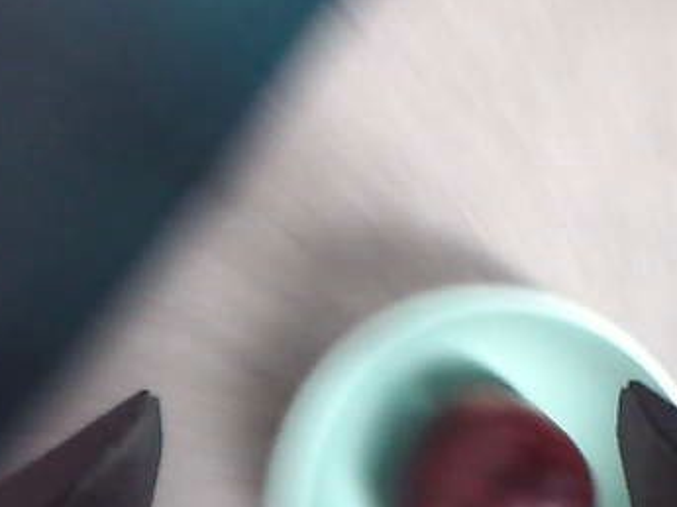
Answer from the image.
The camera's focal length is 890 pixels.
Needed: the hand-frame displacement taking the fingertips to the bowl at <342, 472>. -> 17 mm to the left, 111 mm down, 132 mm forward
